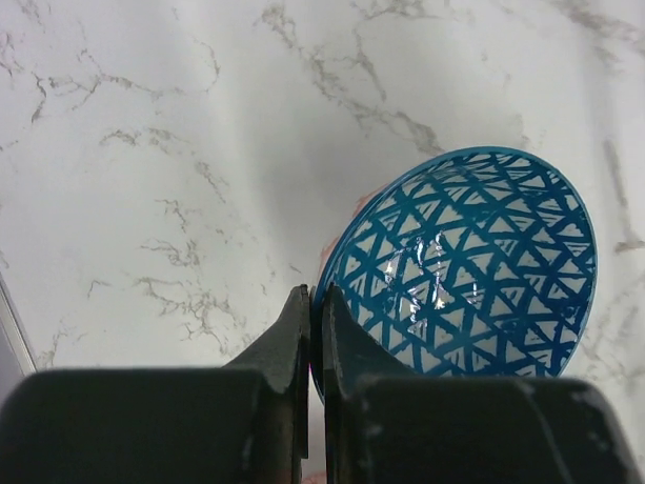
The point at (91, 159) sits 22.3 cm from the camera.
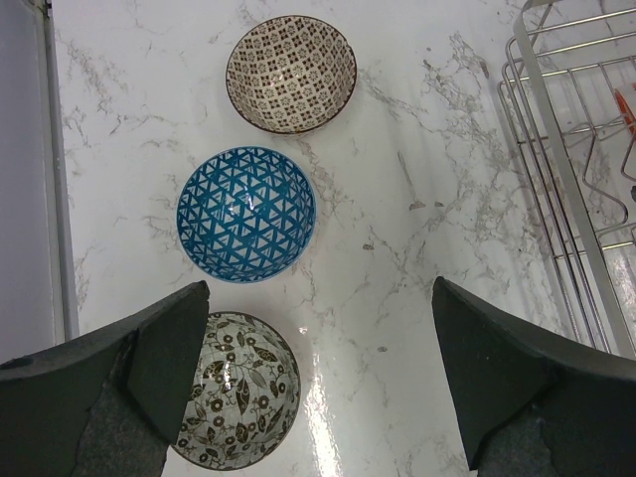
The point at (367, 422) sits 34.1 cm from the camera.
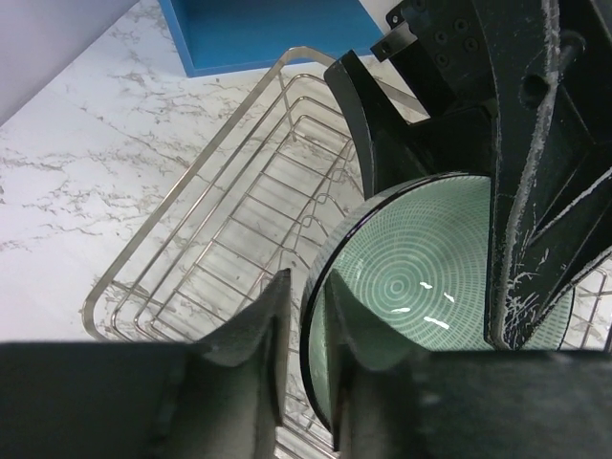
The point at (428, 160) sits 19.3 cm from the camera.
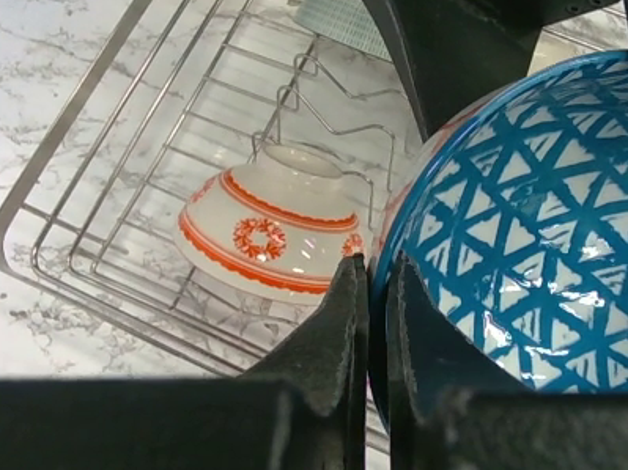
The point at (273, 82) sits 47.7 cm from the camera.
